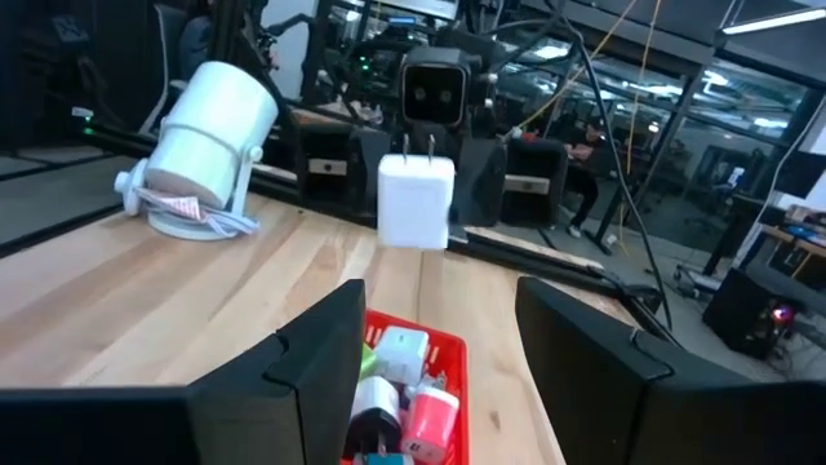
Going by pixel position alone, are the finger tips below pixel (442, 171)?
yes
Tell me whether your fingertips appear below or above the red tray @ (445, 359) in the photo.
above
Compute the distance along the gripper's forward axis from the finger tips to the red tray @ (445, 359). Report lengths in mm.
189
